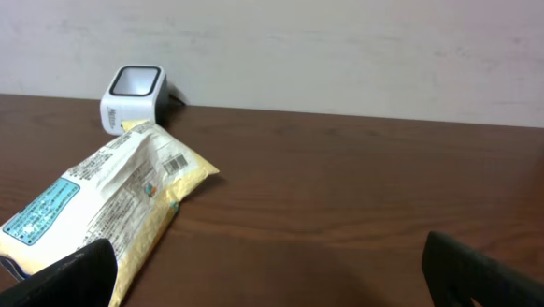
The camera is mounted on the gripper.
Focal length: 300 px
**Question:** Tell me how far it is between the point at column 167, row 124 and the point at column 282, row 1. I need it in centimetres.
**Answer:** Approximately 29.2 cm.

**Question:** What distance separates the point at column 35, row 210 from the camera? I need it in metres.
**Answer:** Approximately 0.248 m.

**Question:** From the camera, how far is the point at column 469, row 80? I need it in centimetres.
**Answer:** Approximately 56.2 cm.

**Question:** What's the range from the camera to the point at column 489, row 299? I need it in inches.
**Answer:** Approximately 2.8 in.

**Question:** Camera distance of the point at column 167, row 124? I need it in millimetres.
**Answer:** Approximately 542 mm.

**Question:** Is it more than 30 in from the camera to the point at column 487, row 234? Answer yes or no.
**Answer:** No.

